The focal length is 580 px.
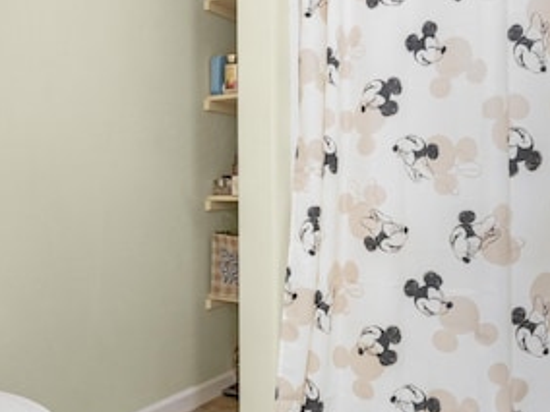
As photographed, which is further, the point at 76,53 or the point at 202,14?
the point at 202,14

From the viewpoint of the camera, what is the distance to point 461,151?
4.47 feet

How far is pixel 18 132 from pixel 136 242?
56 cm

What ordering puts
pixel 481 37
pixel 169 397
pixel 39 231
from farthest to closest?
pixel 169 397 → pixel 39 231 → pixel 481 37

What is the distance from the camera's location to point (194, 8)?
218cm

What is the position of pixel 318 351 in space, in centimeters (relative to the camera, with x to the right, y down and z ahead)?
(11, 37, 150)

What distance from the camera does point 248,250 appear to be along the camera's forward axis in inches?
63.3

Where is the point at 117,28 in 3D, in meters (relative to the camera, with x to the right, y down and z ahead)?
(-0.52, -0.59, 1.87)

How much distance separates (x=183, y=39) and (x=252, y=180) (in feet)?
2.73

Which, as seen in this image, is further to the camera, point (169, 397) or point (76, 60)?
point (169, 397)

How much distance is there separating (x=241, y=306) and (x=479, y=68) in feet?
2.81

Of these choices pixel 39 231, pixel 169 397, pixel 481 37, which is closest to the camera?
pixel 481 37

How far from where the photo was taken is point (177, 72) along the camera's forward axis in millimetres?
2118

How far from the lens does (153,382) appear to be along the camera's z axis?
2045mm

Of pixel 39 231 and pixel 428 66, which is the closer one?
pixel 428 66

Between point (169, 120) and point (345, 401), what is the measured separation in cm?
115

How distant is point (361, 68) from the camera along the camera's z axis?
1468 mm

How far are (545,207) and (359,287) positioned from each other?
0.46 metres

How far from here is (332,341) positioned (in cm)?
150

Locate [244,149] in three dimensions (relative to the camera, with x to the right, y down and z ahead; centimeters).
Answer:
(-9, -16, 159)

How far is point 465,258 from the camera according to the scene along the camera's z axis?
136cm

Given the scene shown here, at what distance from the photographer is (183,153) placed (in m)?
2.15

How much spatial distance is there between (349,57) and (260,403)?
95 centimetres
